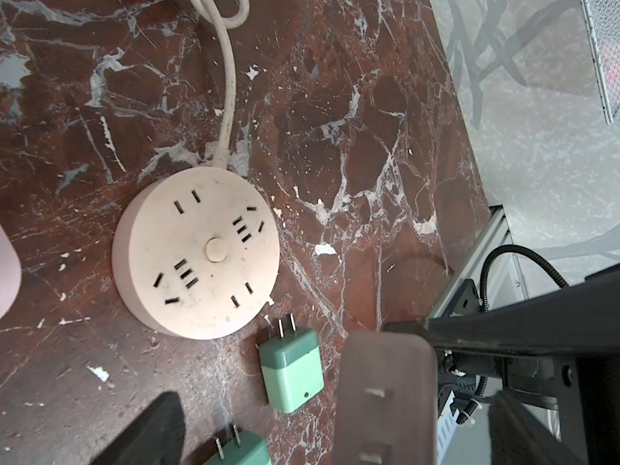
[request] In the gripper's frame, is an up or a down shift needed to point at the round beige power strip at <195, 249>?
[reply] down
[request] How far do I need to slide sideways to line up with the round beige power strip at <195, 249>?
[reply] left: 8 centimeters
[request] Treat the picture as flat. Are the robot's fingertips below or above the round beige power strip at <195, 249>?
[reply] below
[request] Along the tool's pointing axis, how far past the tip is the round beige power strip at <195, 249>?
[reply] approximately 13 centimeters
